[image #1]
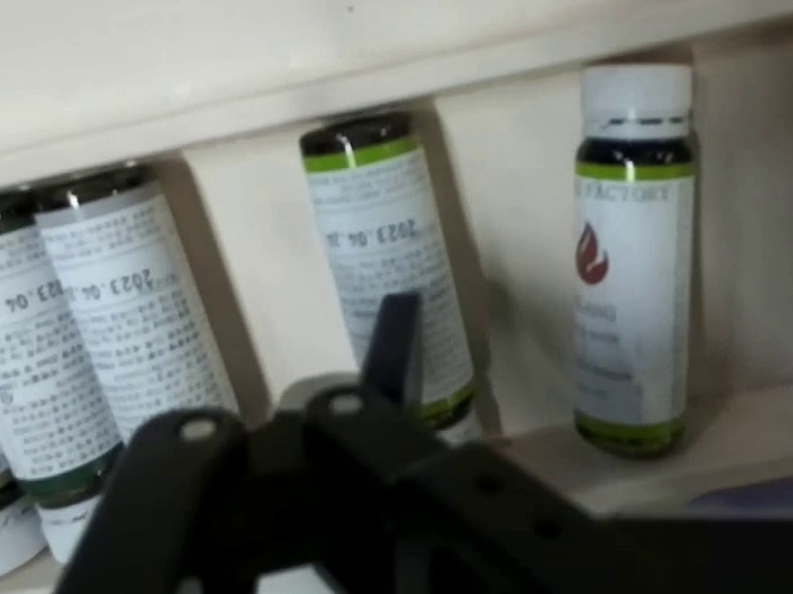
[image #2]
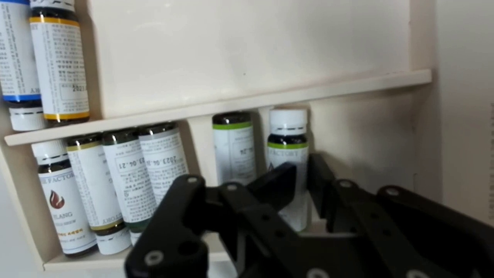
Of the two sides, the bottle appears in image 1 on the right.
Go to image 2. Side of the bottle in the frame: left.
